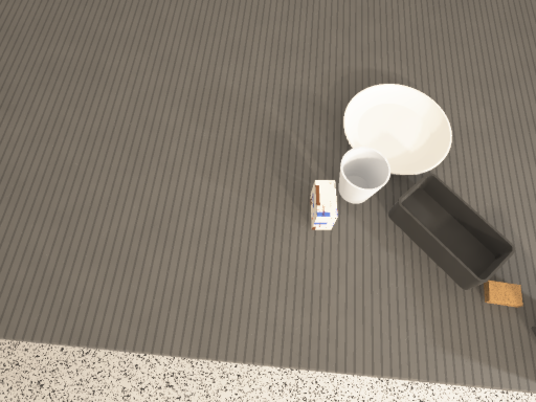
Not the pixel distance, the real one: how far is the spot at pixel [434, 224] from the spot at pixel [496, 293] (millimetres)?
139

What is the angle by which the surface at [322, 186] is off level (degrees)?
0

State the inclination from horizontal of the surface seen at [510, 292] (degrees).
0

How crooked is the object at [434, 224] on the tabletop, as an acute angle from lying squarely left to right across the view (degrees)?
49

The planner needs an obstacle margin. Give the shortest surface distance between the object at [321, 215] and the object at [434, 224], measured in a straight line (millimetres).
101

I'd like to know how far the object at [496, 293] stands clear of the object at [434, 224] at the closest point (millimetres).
7

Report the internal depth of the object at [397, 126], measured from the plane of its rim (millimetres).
20

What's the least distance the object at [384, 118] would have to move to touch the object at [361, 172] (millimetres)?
14

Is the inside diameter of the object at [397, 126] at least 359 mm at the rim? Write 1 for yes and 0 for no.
0

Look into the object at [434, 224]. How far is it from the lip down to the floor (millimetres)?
49

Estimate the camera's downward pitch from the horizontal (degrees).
65

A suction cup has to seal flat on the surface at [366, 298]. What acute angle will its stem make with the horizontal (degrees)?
90

